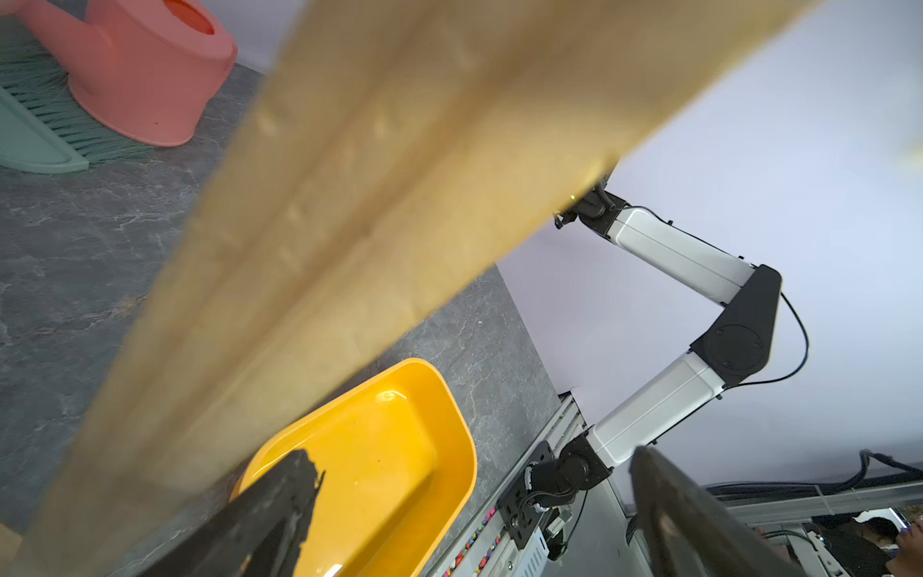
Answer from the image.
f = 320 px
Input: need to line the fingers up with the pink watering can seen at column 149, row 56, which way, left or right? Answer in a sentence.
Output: With the gripper as reference, the pink watering can seen at column 149, row 56 sits to the left.
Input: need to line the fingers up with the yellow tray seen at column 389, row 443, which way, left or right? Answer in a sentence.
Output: With the gripper as reference, the yellow tray seen at column 389, row 443 sits to the left.
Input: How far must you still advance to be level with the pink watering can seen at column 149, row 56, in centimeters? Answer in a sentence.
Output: Looking down the gripper's axis, the fingertips are behind the pink watering can seen at column 149, row 56 by 27.7cm.
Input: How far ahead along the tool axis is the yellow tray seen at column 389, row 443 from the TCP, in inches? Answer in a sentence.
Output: The yellow tray seen at column 389, row 443 lies ahead of the gripper tips, along the gripper axis, by 8.2in.
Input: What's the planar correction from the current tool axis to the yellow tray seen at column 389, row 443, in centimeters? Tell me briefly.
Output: Shift 9.2cm to the left and 25.3cm down.
